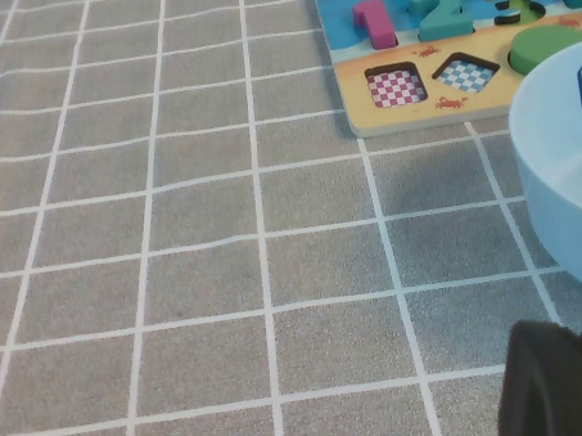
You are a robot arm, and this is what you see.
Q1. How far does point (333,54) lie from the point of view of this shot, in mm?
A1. 437 millimetres

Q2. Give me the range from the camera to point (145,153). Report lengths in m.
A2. 0.406 metres

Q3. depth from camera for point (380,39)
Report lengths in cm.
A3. 42.9 centimetres

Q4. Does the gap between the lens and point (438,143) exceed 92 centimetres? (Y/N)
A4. N

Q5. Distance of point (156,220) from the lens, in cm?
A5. 36.4 centimetres

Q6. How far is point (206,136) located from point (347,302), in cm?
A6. 14.3 centimetres

